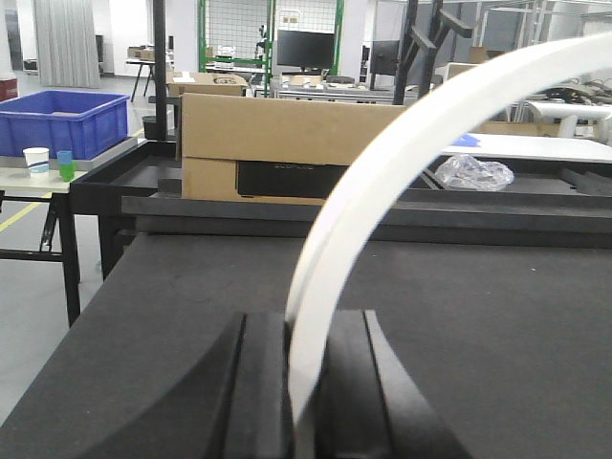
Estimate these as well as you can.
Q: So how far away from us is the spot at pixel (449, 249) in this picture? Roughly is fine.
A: about 1.02 metres
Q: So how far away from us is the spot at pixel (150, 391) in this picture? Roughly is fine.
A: about 0.57 metres
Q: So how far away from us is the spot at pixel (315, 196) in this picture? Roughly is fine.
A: about 1.01 metres
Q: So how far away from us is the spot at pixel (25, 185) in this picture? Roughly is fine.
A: about 1.35 metres
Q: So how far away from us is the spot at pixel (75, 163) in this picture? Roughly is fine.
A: about 1.47 metres
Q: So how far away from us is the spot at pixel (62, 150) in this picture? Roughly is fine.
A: about 1.48 metres
